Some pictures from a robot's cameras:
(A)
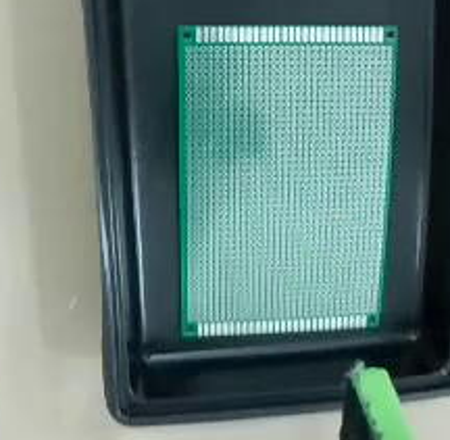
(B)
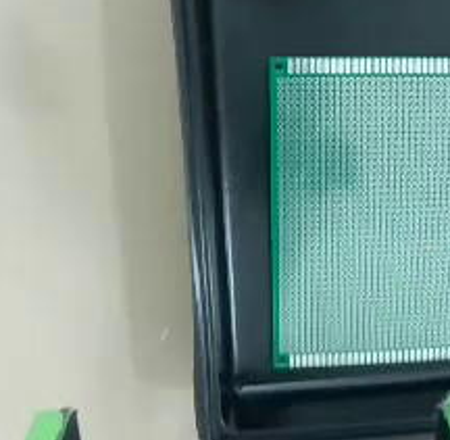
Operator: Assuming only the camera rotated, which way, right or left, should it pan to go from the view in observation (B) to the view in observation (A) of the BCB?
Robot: Right
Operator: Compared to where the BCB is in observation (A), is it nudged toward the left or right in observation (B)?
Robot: Right
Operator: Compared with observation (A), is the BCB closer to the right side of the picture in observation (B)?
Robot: Yes
